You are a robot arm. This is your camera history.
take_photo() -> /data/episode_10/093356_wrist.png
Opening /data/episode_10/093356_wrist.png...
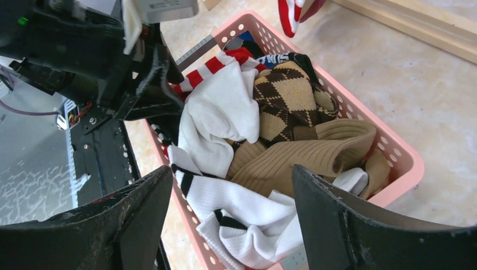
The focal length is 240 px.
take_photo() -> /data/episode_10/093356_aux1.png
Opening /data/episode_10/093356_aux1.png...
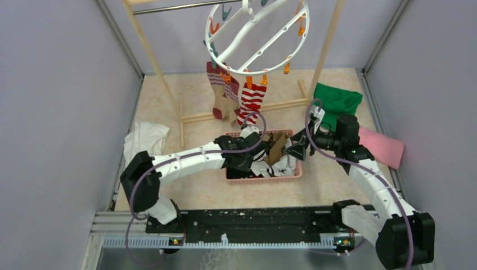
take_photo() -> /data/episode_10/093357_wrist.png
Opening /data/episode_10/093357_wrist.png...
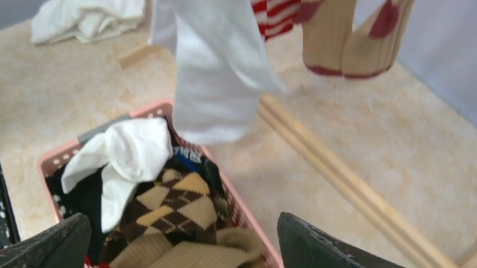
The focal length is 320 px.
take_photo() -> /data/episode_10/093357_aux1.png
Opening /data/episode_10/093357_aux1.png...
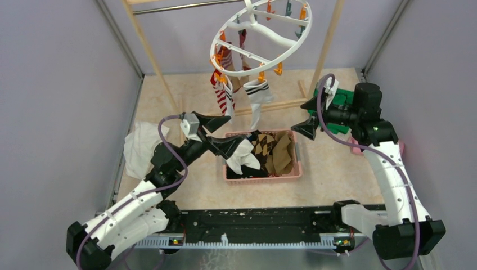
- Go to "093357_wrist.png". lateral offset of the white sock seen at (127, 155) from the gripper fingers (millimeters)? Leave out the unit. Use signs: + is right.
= -76
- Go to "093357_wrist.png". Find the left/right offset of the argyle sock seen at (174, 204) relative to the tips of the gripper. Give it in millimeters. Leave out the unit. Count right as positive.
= -15
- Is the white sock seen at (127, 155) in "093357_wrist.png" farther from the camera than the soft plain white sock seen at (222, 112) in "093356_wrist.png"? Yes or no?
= yes
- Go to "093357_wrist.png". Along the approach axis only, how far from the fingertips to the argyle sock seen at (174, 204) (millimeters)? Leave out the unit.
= 126
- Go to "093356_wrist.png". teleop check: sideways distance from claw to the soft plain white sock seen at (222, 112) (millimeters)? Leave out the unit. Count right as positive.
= -14
